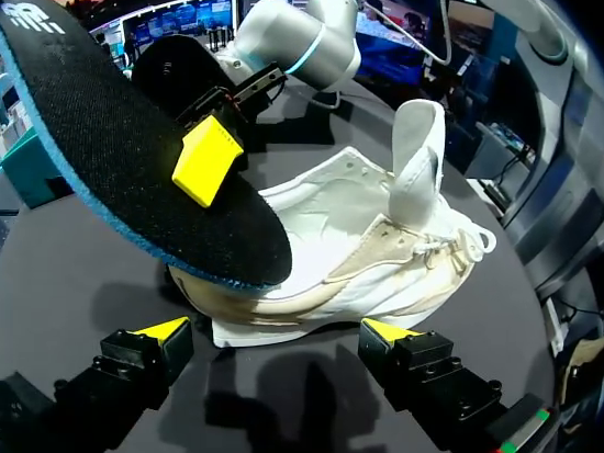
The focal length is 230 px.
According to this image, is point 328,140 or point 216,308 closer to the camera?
point 216,308

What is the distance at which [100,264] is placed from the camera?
19.1 centimetres

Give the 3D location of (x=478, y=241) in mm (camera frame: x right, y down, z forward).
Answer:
(151, 11, 156)

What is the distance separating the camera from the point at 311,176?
150 mm

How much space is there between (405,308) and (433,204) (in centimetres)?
8.8

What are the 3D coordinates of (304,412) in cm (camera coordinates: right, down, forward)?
(0.5, 14.4, 13.7)

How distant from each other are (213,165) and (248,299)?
0.228ft

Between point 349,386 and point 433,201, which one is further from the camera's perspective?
point 349,386

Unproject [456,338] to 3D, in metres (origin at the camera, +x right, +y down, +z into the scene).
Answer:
(0.163, 0.112, 0.181)

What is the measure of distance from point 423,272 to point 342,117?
399 millimetres

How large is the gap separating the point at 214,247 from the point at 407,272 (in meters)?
0.125

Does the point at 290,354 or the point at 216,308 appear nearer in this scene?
the point at 216,308

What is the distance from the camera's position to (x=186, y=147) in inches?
3.59

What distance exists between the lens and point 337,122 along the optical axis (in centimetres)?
43.8

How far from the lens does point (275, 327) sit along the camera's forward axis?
0.150 meters

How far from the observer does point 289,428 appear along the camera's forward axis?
0.127 m

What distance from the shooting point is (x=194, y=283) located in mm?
111

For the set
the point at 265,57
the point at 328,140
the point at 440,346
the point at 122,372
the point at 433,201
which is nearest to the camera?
the point at 122,372

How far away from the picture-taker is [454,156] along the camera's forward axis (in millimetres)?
2085

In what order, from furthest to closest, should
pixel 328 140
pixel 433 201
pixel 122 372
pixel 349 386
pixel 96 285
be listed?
pixel 328 140 > pixel 96 285 > pixel 349 386 > pixel 433 201 > pixel 122 372

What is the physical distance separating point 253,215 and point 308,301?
0.181ft

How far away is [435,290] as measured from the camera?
165 millimetres

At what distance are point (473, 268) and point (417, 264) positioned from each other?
0.557ft
